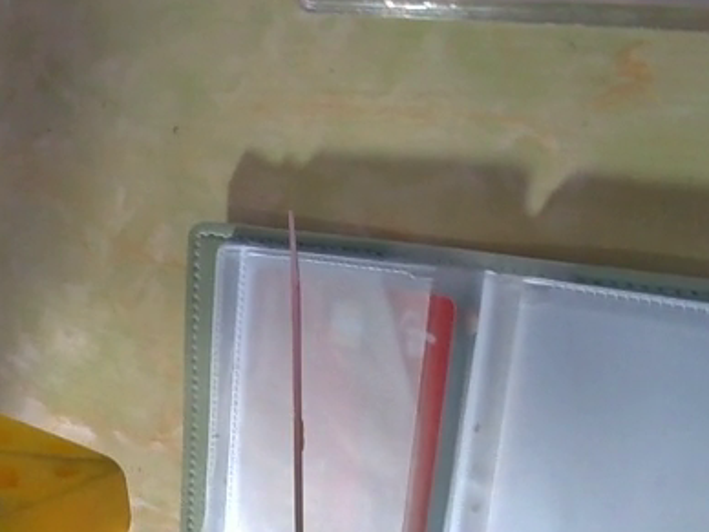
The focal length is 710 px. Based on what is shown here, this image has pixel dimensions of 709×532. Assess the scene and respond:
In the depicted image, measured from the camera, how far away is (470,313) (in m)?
0.17

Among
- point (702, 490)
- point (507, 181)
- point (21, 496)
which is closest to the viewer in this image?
point (21, 496)

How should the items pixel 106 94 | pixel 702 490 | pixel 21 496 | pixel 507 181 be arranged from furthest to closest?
pixel 106 94 > pixel 507 181 > pixel 702 490 > pixel 21 496

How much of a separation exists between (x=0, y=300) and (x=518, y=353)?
18.1 centimetres

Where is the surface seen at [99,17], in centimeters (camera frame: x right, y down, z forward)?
(-7.7, -7.5, 21.3)

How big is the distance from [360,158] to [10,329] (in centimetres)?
14.6

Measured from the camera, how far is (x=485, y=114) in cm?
17.0

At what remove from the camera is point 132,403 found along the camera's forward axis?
8.72 inches

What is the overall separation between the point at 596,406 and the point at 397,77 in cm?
8.9

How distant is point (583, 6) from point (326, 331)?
9.3 cm

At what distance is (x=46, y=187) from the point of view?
22.8 cm

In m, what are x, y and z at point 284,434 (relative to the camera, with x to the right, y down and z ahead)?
(-0.019, 0.045, 0.188)

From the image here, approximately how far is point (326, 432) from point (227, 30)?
0.364ft

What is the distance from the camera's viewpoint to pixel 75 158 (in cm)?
22.2

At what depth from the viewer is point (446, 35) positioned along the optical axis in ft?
0.56

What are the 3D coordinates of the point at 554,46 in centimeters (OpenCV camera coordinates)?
(4.3, -4.7, 16.3)

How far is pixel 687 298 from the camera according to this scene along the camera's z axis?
0.15 metres

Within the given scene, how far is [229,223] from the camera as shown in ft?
0.64

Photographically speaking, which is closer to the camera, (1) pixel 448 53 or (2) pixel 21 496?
(2) pixel 21 496

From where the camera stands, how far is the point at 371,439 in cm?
17.8

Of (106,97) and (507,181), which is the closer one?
(507,181)

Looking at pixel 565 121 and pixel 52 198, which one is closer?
pixel 565 121
